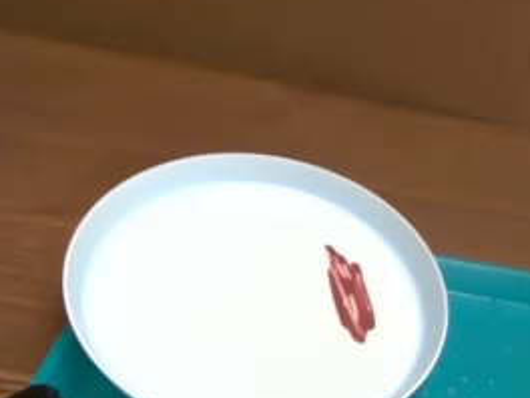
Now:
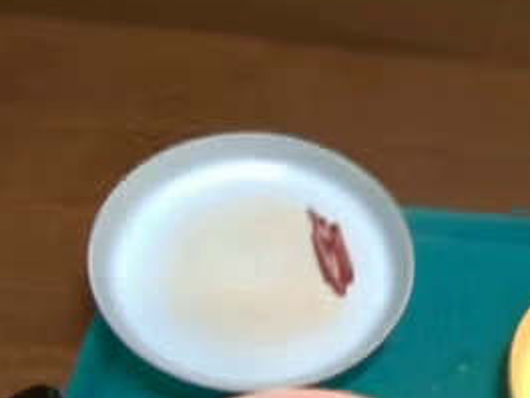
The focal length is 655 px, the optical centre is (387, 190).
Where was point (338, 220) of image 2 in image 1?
[360, 259]
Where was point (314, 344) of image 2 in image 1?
[324, 394]
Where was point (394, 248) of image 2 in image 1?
[425, 294]
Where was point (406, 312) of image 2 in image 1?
[437, 367]
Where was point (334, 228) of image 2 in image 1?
[355, 267]
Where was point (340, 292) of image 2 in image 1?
[359, 337]
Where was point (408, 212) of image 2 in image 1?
[440, 259]
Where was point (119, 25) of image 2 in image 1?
[135, 57]
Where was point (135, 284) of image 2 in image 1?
[116, 301]
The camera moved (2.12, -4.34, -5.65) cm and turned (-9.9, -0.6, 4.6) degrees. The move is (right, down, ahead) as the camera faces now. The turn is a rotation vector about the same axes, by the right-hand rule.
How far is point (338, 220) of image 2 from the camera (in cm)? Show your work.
Match in image 1: (360, 259)
Lens distortion: small
Without the rotation = (360, 259) rotated by (9.9, 0.6, -4.6) degrees = (368, 147)
Shift in y = 147 - 220 = -73 px
Pixels from centre = 147 - 190 = -43 px
Depth = (focal length * move down - pixels from centre * move ahead) / shift = (655 * (-4.34) - (-43) * (-5.65)) / (-73) = (-2842.7 - 242.95) / (-73) = -3085.65 / (-73) = 42.3 cm
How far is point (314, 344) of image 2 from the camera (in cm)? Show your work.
Match in image 1: (324, 394)
Lens distortion: small
Without the rotation = (324, 394) rotated by (9.9, 0.6, -4.6) degrees = (345, 279)
Shift in y = 279 - 344 = -65 px
Pixels from centre = 279 - 190 = 89 px
Depth = (focal length * move down - pixels from centre * move ahead) / shift = (655 * (-4.34) - 89 * (-5.65)) / (-65) = (-2842.7 - (-502.85)) / (-65) = -2339.85 / (-65) = 36.0 cm
